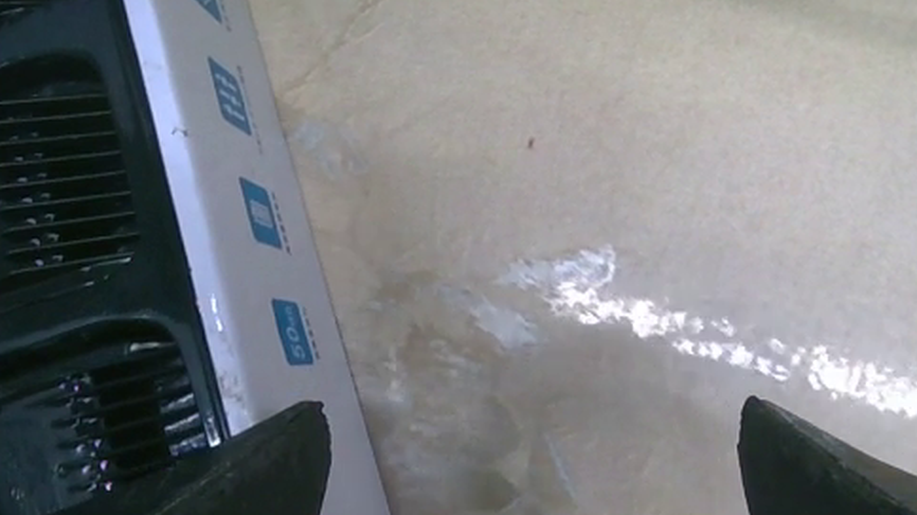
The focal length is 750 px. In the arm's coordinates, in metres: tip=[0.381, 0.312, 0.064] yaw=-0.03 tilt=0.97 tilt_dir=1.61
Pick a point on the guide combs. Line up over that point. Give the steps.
Guide combs: pixel (44, 194)
Going straight down, the gripper lands at: (546, 412)
Error right in the picture ≈ -0.097 m
Error up in the picture ≈ 0.045 m
Picture right, in the arm's axes = (cos(yaw), sin(yaw)) = (cos(-0.03), sin(-0.03)) = (1.000, -0.030)
Picture up, in the arm's axes = (-sin(yaw), cos(yaw)) = (0.030, 1.000)
Move = error right * picture right + error up * picture up = -0.097 * (1.000, -0.030) + 0.045 * (0.030, 1.000) = (-0.096, 0.048) m
New position = tip + move = (0.381, 0.312) + (-0.096, 0.048) = (0.285, 0.360) m
Length of the move = sqrt((-0.096)^2 + 0.048^2) = 0.107 m
Lined up to begin with (within 0.02 m)? 0.107 >= 0.02, so no
